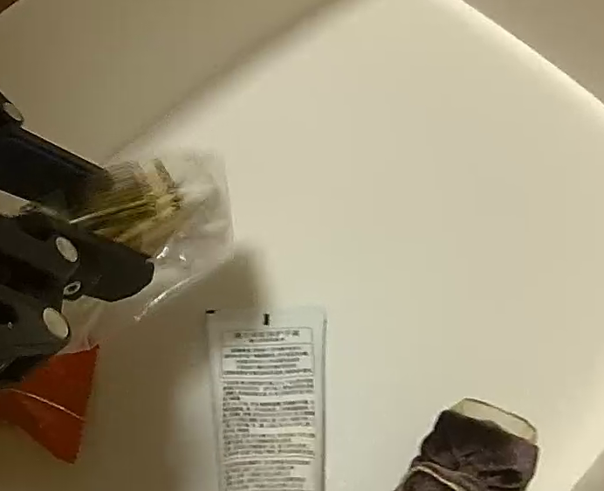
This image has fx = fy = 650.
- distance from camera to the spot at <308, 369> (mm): 234
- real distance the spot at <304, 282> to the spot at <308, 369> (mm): 39
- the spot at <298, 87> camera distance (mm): 303
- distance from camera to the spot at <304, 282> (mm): 259
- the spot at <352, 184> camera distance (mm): 278
